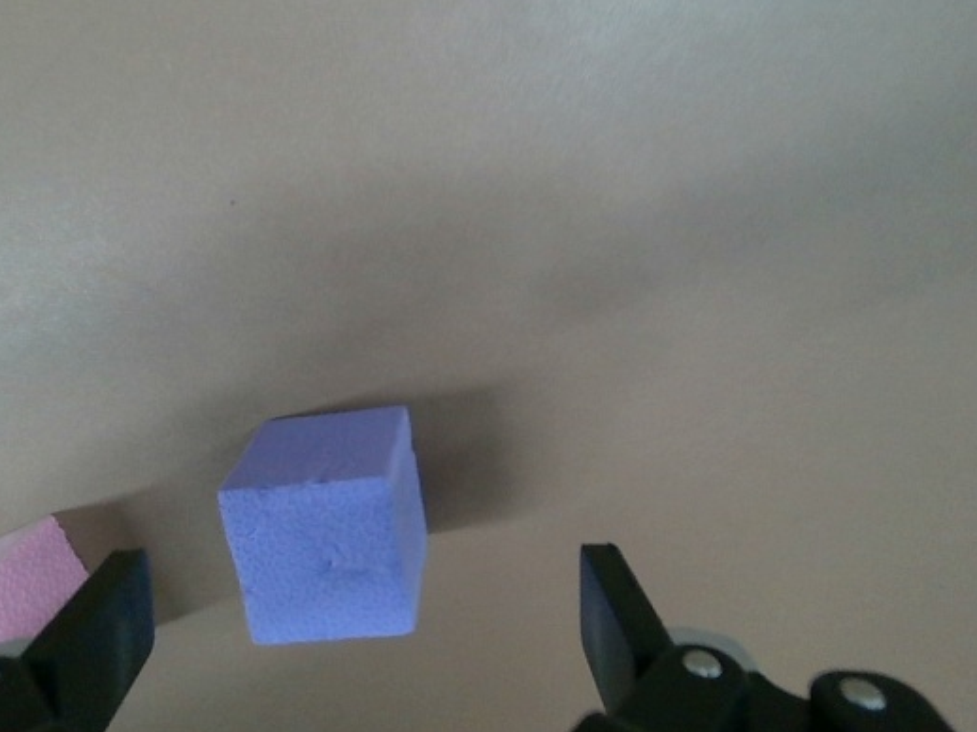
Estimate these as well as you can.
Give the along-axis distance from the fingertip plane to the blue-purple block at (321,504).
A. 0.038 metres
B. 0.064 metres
B
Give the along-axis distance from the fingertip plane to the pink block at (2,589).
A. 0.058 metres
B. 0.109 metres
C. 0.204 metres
B
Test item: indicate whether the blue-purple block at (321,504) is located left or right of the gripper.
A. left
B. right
A
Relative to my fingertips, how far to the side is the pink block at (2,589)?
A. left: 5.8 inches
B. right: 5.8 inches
A
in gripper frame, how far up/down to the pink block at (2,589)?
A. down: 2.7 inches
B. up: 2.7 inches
A
